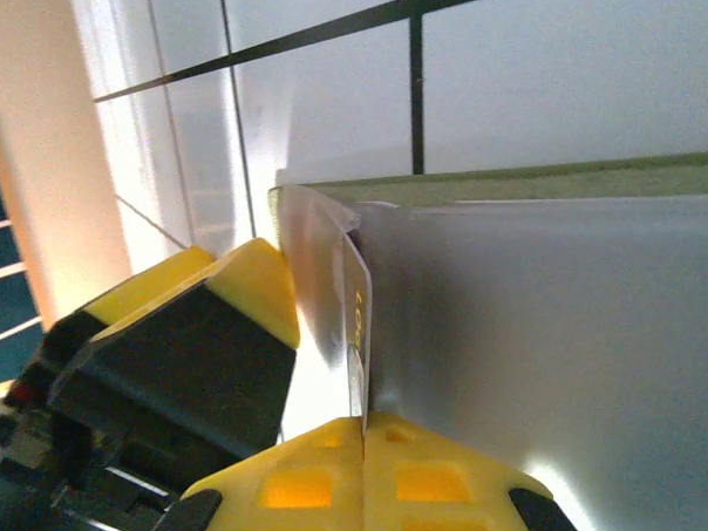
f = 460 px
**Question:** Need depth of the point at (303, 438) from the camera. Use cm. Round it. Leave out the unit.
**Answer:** 8

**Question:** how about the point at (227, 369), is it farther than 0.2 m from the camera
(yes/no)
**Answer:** No

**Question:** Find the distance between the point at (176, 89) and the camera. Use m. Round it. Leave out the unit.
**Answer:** 0.23

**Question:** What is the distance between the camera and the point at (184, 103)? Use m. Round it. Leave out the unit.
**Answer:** 0.23

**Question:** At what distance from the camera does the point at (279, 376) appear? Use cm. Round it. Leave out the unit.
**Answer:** 14

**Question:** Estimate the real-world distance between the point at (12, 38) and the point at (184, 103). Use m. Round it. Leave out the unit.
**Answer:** 0.43

